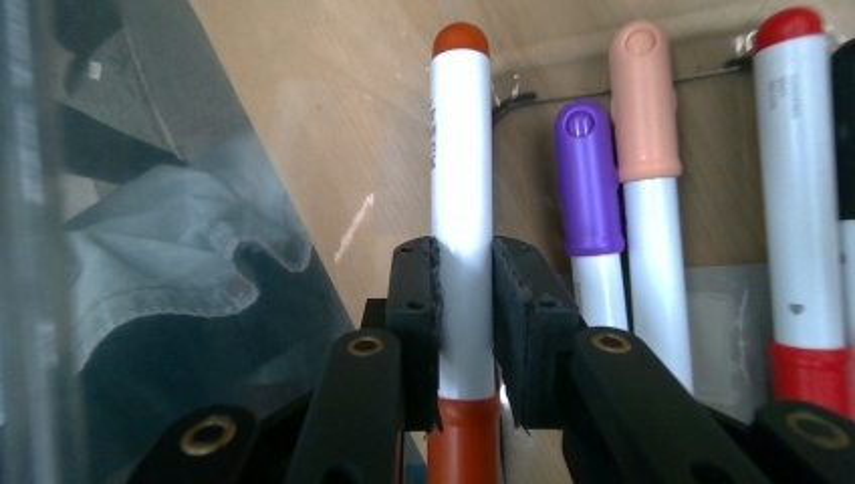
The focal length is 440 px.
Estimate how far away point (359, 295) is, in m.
0.18
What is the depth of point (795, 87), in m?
0.11
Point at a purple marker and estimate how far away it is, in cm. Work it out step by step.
Location: (595, 245)
Opposite edges: (564, 217), (618, 212)
Apparent size = √((618 − 564)² + (217 − 212)²) = 54 px
Physical size ≈ 1.5 cm
Depth = focal length × physical size / apparent size = 440 × 1.5 / 54 = 12.2 cm
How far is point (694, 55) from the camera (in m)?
0.14
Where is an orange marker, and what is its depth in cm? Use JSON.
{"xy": [460, 446], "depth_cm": 9.7}
